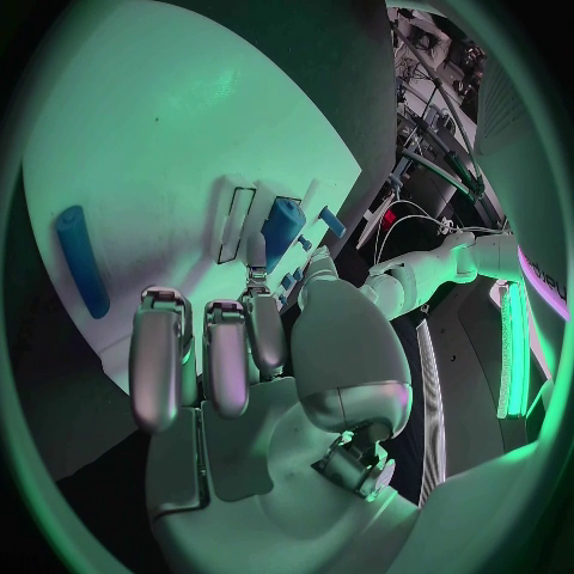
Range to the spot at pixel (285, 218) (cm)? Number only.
11.6
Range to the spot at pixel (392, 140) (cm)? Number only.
28.7
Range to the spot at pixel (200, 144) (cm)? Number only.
6.5
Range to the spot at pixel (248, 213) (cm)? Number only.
11.1
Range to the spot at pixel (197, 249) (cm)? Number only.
11.1
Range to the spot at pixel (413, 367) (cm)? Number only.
162.3
